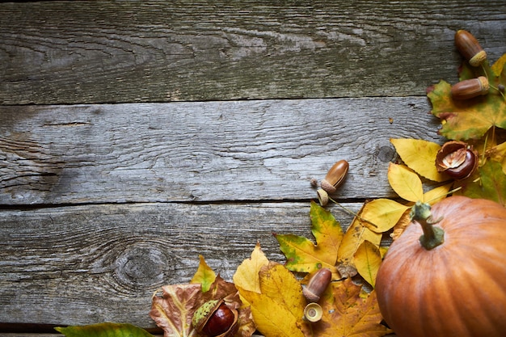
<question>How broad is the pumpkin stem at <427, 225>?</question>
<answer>0.018 m</answer>
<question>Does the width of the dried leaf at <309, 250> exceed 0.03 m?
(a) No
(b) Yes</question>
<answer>b</answer>
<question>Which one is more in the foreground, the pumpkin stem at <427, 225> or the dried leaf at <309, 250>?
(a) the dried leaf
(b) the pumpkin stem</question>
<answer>b</answer>
